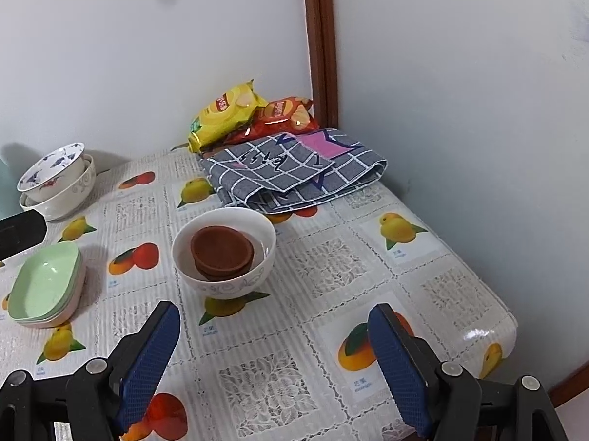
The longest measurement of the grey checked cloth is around 0.268m.
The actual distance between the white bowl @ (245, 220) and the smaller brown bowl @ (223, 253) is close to 0.056m.
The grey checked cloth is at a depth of 0.479m.
